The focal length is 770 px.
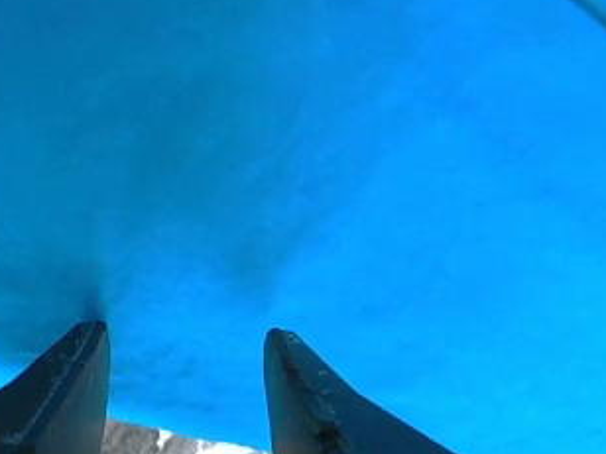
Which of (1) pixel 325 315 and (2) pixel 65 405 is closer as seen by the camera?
(2) pixel 65 405

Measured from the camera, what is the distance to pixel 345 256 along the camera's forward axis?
0.16 metres

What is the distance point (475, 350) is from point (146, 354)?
81 mm

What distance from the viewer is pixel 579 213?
170 millimetres

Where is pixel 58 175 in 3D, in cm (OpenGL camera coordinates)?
(-4.1, 0.9, -12.6)

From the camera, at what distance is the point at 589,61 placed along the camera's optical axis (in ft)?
0.48

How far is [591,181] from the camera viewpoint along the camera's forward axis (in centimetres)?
16.6

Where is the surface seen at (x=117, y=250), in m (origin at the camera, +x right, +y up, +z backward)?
(-0.034, -0.004, -0.139)

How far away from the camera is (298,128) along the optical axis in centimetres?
13.6

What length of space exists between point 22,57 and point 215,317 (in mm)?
67

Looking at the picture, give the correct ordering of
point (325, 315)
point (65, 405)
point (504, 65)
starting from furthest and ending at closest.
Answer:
point (325, 315) > point (504, 65) > point (65, 405)

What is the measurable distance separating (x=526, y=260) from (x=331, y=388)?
0.08 metres

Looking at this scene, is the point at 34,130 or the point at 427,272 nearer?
the point at 34,130

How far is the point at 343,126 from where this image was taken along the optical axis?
139mm

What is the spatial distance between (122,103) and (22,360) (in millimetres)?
58

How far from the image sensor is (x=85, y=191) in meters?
0.13

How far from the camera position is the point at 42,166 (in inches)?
4.88

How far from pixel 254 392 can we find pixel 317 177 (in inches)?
2.28

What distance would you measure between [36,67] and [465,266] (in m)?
0.10

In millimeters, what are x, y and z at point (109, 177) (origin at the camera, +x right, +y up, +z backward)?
(-33, 9, -129)

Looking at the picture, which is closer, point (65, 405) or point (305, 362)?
point (65, 405)

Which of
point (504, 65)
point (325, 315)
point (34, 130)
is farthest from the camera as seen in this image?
point (325, 315)

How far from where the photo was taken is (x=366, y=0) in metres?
0.12
